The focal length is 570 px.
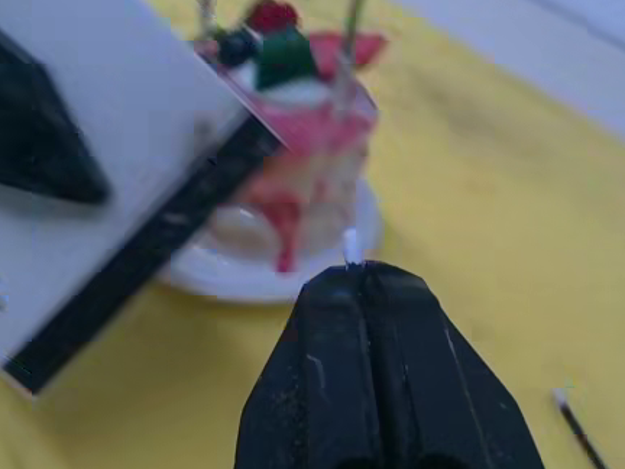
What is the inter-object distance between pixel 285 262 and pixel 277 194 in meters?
0.028

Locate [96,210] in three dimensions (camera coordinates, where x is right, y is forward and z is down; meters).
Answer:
(-0.048, 0.124, -0.005)

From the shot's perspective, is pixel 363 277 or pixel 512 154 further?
pixel 512 154

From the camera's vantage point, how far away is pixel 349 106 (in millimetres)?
193

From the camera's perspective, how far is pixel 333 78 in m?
0.191

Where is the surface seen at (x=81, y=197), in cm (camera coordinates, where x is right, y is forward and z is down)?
(-5.0, 12.2, -0.8)

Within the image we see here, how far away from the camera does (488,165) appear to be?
0.327 m

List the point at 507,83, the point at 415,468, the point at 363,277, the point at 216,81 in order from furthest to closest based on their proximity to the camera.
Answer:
the point at 507,83 → the point at 216,81 → the point at 363,277 → the point at 415,468

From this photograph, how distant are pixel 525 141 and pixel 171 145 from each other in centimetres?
29.7

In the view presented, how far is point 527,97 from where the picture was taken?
41.3 cm

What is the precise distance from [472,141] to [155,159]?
0.863 feet

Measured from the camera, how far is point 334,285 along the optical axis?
83mm

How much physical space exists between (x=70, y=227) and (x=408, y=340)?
3.43 inches

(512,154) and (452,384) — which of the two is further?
(512,154)

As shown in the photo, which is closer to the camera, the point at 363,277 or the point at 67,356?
the point at 363,277

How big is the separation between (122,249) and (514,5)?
2.076 ft

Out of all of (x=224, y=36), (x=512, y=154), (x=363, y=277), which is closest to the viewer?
(x=363, y=277)

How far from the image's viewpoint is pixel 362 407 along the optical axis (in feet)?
0.204

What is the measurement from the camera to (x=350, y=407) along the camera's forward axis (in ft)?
0.203

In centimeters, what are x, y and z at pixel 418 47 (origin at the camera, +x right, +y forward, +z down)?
(8.3, 43.5, -14.6)

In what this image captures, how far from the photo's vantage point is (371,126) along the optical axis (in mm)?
203

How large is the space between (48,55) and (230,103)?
4.4cm

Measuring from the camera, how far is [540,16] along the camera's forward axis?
62.2 cm
